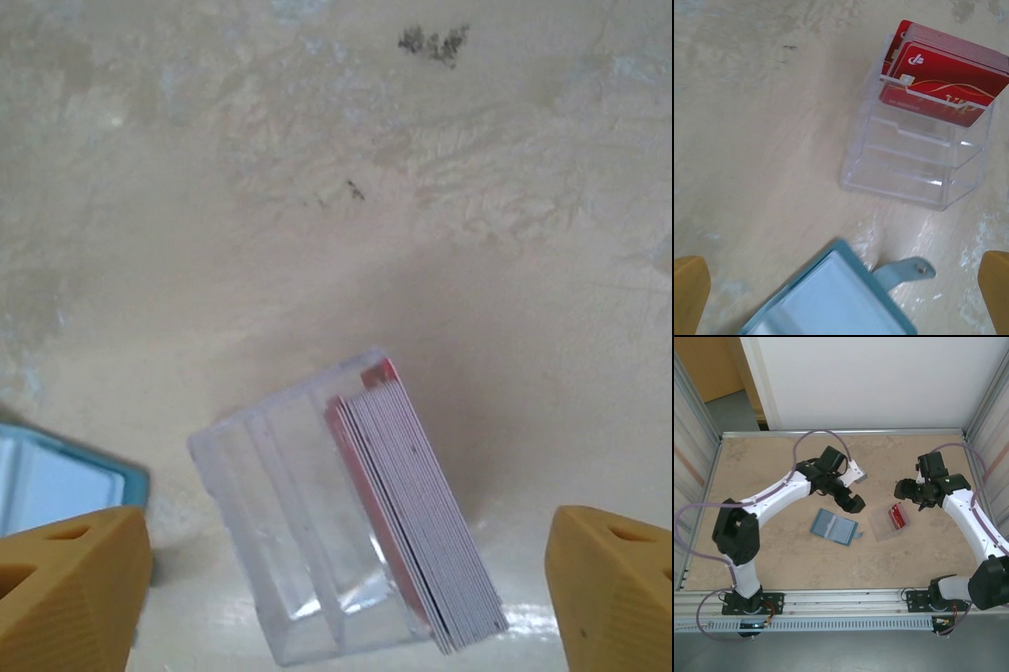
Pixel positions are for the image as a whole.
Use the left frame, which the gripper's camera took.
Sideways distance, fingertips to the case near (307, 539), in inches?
0.8 in to the left.
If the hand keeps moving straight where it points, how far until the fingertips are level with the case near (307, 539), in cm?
Approx. 12.7 cm.
